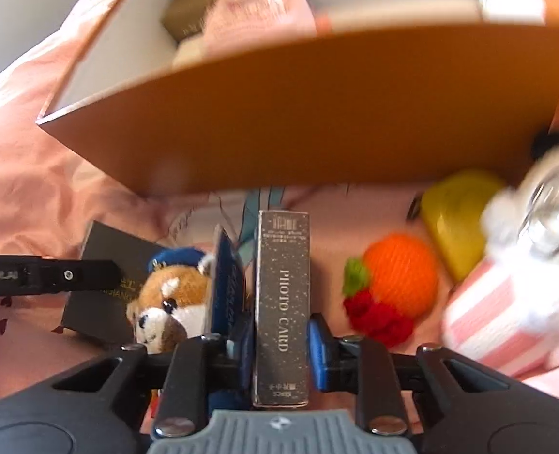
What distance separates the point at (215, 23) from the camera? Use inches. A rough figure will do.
Roughly 10 inches

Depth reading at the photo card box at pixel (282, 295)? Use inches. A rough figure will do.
Roughly 5 inches

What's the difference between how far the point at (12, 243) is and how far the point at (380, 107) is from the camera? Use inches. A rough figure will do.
Roughly 4 inches

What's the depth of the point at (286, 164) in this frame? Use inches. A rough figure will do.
Roughly 8 inches

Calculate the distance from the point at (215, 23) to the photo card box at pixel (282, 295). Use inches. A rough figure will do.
Roughly 9 inches

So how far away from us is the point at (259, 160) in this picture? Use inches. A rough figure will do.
Roughly 8 inches

